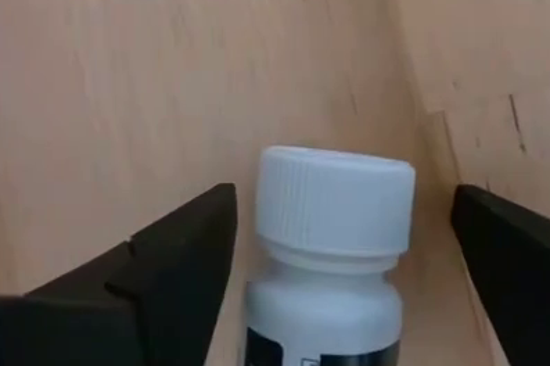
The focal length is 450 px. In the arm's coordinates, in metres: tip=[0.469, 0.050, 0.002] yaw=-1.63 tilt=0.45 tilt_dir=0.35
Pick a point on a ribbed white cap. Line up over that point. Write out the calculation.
Ribbed white cap: pixel (334, 200)
Going straight down, the gripper lands at: (351, 201)
Offset right in the image ≈ -0.001 m
Offset up in the image ≈ 0.003 m
Image right, in the arm's axes = (cos(yaw), sin(yaw)) = (cos(-1.63), sin(-1.63)) = (-0.059, -0.998)
Image up, in the arm's axes = (-sin(yaw), cos(yaw)) = (0.998, -0.059)
Move = offset right × image right + offset up × image up = -0.001 × (-0.059, -0.998) + 0.003 × (0.998, -0.059) = (0.003, 0.001) m
New position = tip + move = (0.469, 0.050) + (0.003, 0.001) = (0.472, 0.051) m
Distance to move = √(0.003² + 0.001²) = 0.003 m
Already lined up (within 0.02 m)? 0.003 < 0.02, so yes
